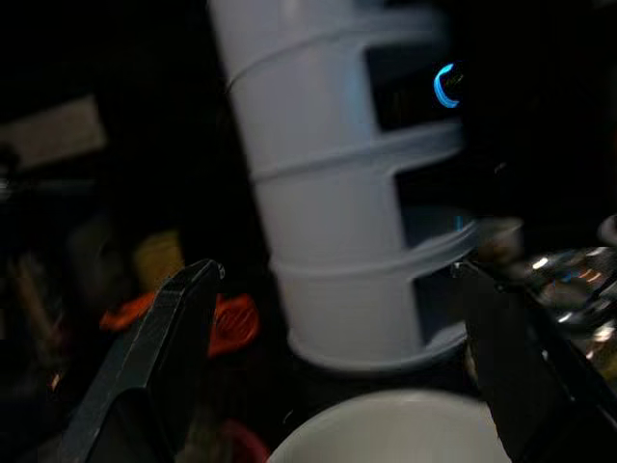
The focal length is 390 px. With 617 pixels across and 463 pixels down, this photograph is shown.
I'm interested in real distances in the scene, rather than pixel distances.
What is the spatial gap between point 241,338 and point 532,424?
18.29 inches

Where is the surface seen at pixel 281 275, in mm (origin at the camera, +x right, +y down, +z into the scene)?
(-36, 59, 428)

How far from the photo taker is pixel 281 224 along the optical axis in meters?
0.404

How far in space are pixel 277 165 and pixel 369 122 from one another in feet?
0.327

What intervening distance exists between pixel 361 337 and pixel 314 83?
24.3cm

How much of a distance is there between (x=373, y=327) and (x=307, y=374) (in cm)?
9.8

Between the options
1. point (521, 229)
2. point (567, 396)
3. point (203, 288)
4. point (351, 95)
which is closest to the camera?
point (567, 396)

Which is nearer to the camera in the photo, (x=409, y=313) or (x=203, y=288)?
(x=203, y=288)

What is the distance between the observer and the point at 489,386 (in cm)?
8.7

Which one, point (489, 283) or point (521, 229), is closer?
point (489, 283)

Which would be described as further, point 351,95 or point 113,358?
point 351,95

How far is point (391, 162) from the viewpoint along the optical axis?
0.350 metres

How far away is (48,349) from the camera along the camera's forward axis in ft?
1.551

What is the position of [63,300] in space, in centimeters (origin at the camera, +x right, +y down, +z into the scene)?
(-31.5, 9.9, 47.7)

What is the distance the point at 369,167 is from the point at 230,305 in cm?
26.7

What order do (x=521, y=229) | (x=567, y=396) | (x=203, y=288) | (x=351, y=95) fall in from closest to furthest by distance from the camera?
(x=567, y=396), (x=203, y=288), (x=351, y=95), (x=521, y=229)

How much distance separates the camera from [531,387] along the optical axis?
0.234 ft

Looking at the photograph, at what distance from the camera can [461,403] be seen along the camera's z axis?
23.9cm

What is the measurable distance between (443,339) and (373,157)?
0.198m

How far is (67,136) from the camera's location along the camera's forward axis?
0.750m

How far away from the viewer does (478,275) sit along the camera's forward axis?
95mm

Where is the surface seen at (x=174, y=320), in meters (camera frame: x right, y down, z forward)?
(-0.027, 0.019, 0.073)

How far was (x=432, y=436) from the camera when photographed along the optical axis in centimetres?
23.3
